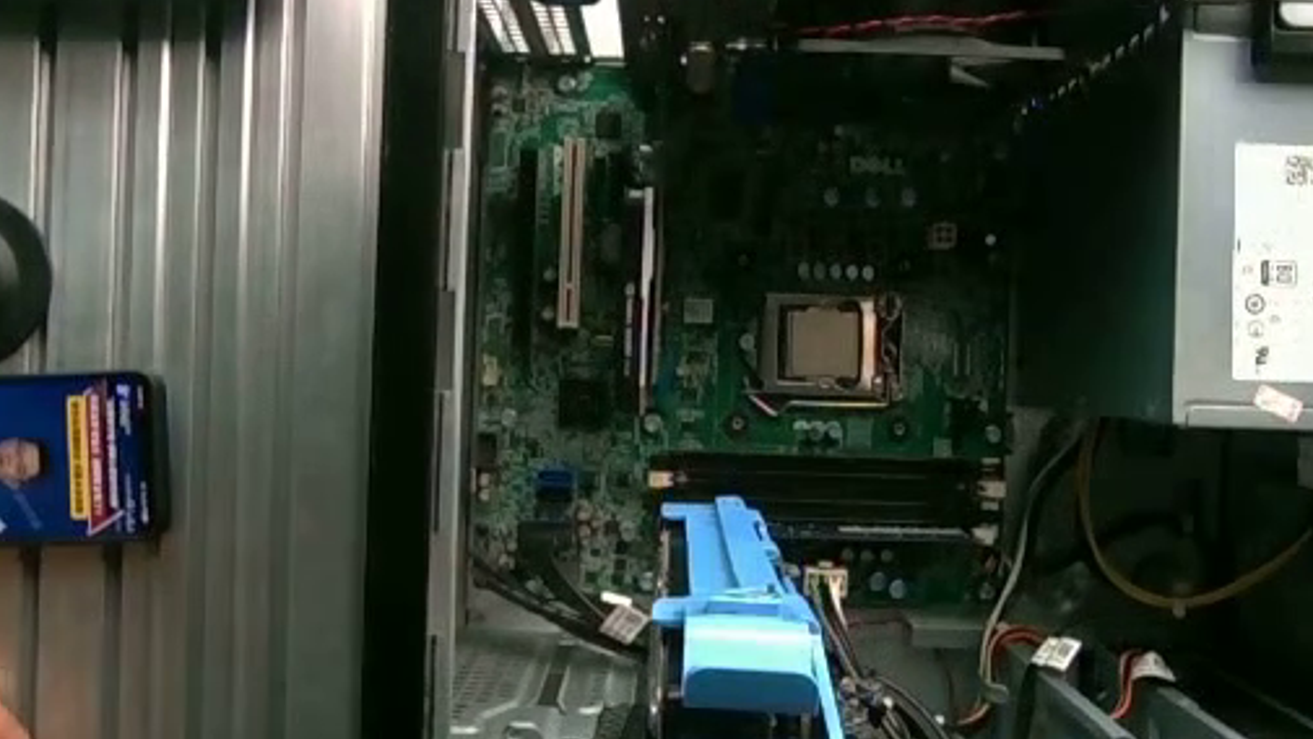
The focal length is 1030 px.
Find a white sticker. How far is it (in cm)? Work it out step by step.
Pixel: (1301, 222)
Edges: (1298, 147), (1298, 381)
Size in the image = 381 - 147 = 234 px
Physical size: about 7.7 cm
Depth = focal length * physical size / size in the image = 1030 * 7.7 / 234 = 33.9 cm
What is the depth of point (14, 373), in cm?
48.3
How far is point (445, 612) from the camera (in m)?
0.321
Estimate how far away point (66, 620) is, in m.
0.484
